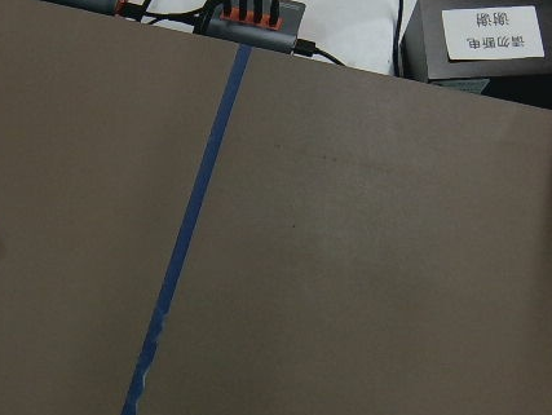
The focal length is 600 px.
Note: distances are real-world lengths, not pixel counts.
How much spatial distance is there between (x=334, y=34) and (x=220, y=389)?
372 mm

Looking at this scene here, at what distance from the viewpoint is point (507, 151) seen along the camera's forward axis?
0.46m

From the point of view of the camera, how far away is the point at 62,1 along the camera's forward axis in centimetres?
56.7

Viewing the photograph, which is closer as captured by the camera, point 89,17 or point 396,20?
point 89,17

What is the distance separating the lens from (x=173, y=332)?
41.1cm

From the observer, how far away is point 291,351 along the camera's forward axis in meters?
0.41

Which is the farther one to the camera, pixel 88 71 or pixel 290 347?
pixel 88 71

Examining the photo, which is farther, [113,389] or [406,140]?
[406,140]

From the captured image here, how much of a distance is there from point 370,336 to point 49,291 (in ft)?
0.76

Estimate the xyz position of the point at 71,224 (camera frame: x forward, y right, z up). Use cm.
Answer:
(43.4, -15.1, -1.2)

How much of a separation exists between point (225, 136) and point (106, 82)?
0.11m

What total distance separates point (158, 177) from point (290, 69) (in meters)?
0.14

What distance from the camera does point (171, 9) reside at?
607 millimetres

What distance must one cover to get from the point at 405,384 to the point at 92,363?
21.5cm

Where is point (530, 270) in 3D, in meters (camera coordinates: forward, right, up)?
(0.433, 0.179, -0.045)

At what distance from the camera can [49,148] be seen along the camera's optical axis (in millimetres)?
453

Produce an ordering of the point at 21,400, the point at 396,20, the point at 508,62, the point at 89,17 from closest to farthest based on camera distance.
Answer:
the point at 21,400 < the point at 89,17 < the point at 508,62 < the point at 396,20

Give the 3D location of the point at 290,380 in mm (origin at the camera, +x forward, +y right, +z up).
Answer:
(403, 10, -118)

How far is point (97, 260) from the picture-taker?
426 millimetres

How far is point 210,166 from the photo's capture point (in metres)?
0.45

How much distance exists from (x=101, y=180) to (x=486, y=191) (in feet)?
0.94

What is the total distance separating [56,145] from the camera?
0.45 m

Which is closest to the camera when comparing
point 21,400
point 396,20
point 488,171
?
point 21,400
